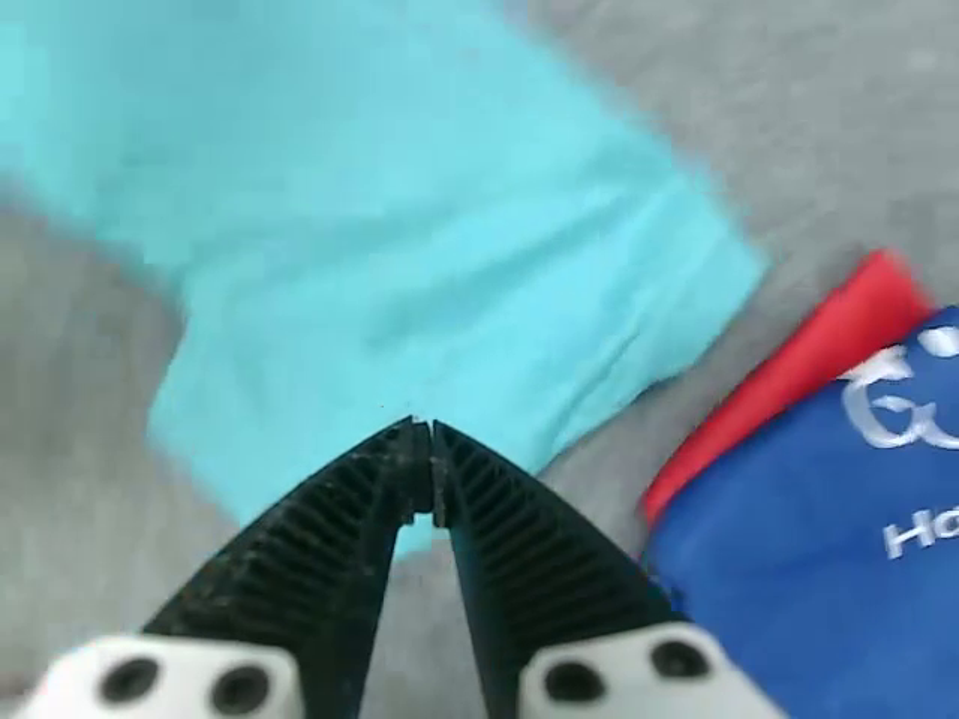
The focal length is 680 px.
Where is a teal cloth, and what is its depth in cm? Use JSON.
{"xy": [394, 217], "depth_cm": 24.4}
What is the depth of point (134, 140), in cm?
22.9
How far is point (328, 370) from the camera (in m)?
0.256
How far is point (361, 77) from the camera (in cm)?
23.1
